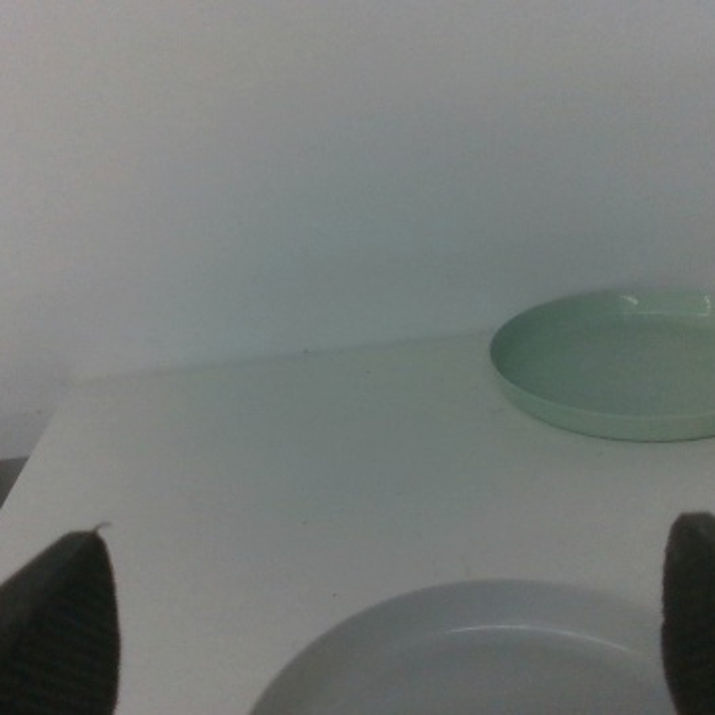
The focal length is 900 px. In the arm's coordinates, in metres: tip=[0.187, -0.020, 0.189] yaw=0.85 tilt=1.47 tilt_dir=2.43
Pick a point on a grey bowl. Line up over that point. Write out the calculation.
Grey bowl: pixel (483, 666)
Spot straight below the gripper: below the image
Gap right in the image: about 0.031 m
Gap up in the image: about 0.180 m
Image right, in the arm's axes = (cos(yaw), sin(yaw)) = (cos(0.85), sin(0.85)) = (0.660, 0.751)
Image up, in the arm's axes = (-sin(yaw), cos(yaw)) = (-0.751, 0.660)
Move = gap right * image right + gap up * image up = 0.031 * (0.660, 0.751) + 0.180 * (-0.751, 0.660) = (-0.115, 0.142) m
Goal = tip + move = (0.187, -0.020) + (-0.115, 0.142) = (0.072, 0.122) m
Distance to move = sqrt((-0.115)^2 + 0.142^2) = 0.183 m
Lined up to begin with (within 0.02 m)? 0.183 >= 0.02, so no
